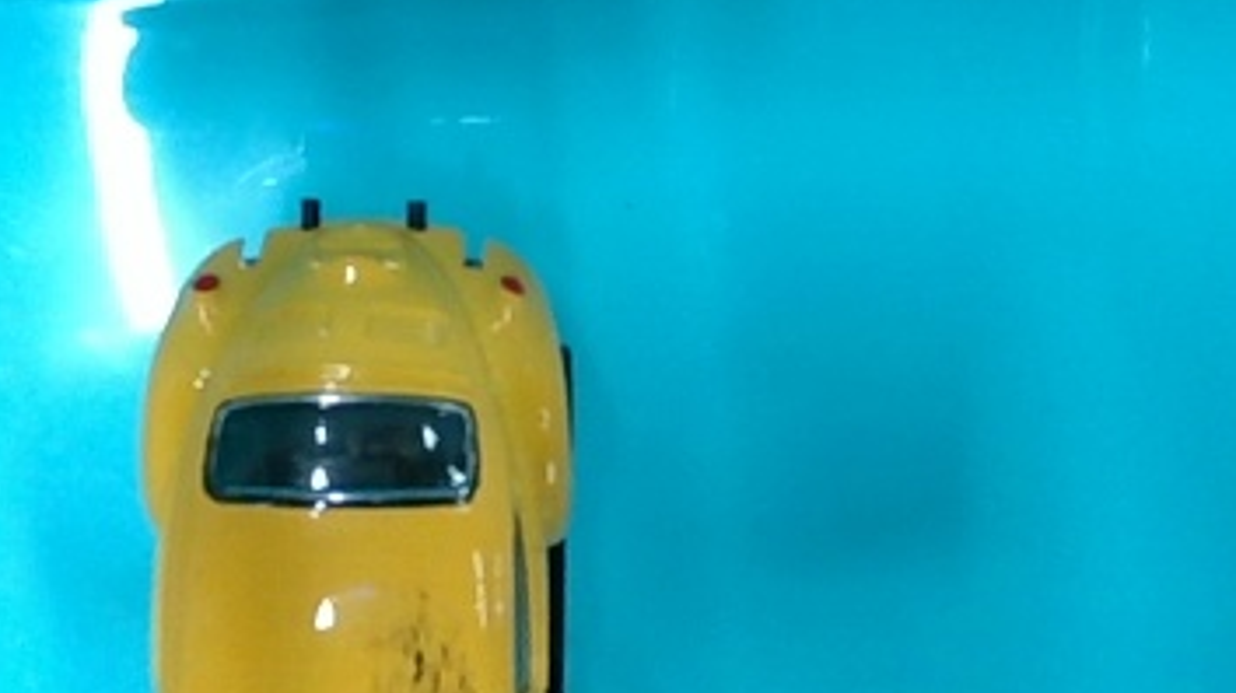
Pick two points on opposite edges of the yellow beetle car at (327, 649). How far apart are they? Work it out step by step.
Physical size: about 4.0 cm
Edge pixels: (155, 649), (547, 649)
Size in pixels = 547 - 155 = 392 px
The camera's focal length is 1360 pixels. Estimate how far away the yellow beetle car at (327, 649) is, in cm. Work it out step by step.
Depth = focal length * physical size / size in pixels = 1360 * 4.0 / 392 = 13.9 cm
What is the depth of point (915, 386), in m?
0.191
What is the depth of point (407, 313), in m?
0.144
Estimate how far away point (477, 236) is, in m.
0.185
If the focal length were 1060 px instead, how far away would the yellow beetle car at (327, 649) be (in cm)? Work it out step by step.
Depth = focal length * physical size / size in pixels = 1060 * 4.0 / 392 = 10.8 cm
